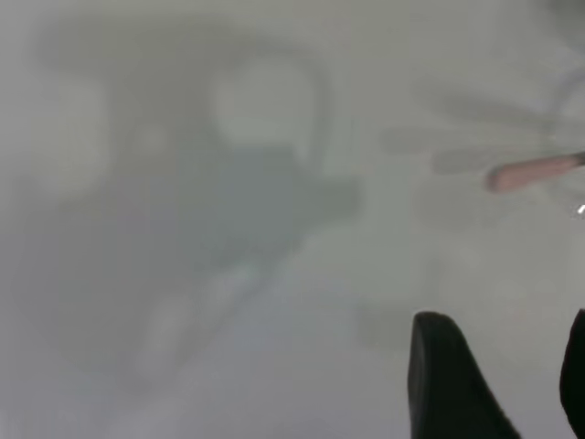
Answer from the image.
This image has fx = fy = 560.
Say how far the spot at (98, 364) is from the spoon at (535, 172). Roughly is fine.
266 millimeters.

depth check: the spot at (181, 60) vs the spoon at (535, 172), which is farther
The spoon at (535, 172).

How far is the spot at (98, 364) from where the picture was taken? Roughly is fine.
295 millimeters.

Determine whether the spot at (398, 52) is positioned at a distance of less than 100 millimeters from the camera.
No.

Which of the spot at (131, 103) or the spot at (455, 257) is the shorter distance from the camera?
The spot at (131, 103).

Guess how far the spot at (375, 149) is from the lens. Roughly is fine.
309 millimeters.

